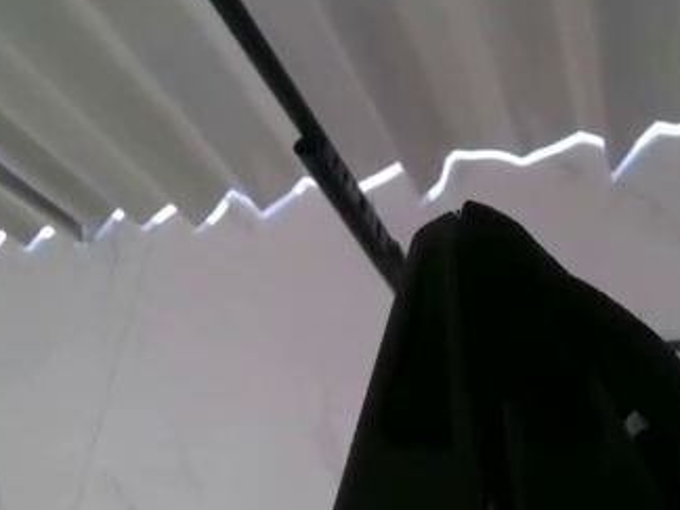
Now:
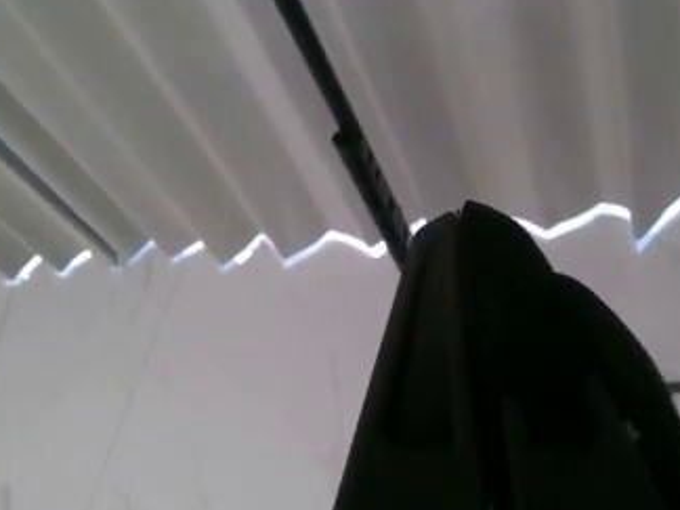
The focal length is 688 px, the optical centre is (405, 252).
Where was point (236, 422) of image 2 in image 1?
[220, 399]
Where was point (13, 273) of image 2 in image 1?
out of view
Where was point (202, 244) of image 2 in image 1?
[173, 208]
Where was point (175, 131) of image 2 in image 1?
[130, 104]
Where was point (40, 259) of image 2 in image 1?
[5, 234]
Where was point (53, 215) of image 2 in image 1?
[11, 194]
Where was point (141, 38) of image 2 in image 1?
[83, 11]
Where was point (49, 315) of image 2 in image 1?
[19, 297]
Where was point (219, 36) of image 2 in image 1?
[167, 5]
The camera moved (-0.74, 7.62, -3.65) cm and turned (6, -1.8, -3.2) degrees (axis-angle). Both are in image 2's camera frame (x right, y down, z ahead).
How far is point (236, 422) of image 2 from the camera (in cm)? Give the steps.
In image 1: (220, 399)
Lens distortion: small
With the camera's turn undone = (220, 399) rotated by (-6, 1.8, 3.2) degrees = (228, 464)
Parallax in y = 464 - 422 = 42 px
Pixels from centre = 464 - 252 = 212 px
Depth = (focal length × move down - pixels from centre × move ahead) / parallax = (688 × 7.62 - 212 × (-3.65)) / 42 = (5242.56 - (-773.8)) / 42 = 6016.36 / 42 = 143.2 cm
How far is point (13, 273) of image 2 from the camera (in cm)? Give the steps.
In image 1: out of view, so can't triangulate
Depth by eye ≈ 187.7 cm
